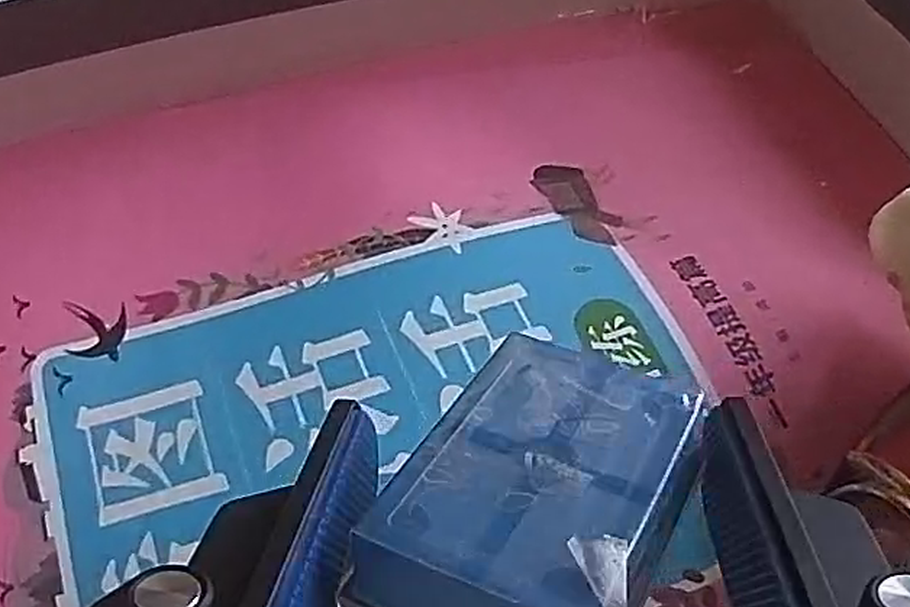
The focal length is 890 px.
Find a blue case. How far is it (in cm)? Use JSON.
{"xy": [506, 552], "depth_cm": 8.8}
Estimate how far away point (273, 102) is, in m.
0.202
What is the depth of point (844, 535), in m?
0.087
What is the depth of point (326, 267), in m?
0.173
